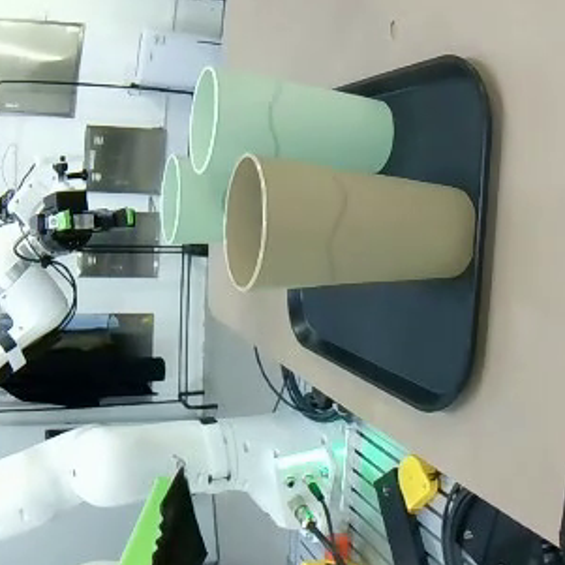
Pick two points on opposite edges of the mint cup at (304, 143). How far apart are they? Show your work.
Actual size ≈ 17.0 cm
Endpoints: (191, 124), (387, 157)
Size in the image = √((387 - 191)² + (157 - 124)²) = 199 px
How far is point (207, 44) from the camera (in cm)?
407.0
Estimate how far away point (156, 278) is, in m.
4.206
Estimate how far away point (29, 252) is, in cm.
95.0
